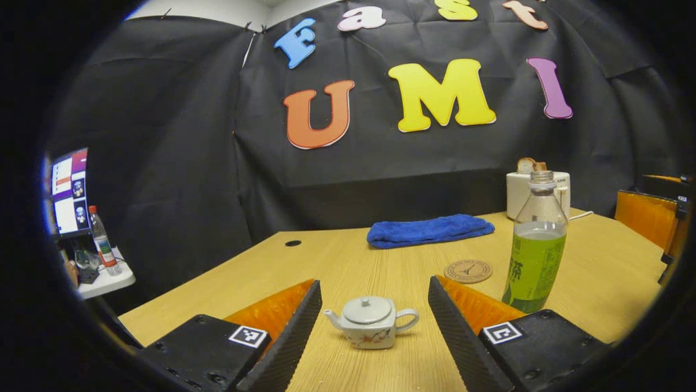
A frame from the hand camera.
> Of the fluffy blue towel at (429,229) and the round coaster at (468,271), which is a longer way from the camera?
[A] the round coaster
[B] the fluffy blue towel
B
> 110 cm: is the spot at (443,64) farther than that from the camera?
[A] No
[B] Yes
A
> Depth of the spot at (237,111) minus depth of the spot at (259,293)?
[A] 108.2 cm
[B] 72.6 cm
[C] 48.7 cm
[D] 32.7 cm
C
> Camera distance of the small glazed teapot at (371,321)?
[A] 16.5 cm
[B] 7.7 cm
A
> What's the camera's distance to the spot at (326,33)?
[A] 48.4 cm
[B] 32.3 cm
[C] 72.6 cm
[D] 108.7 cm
C
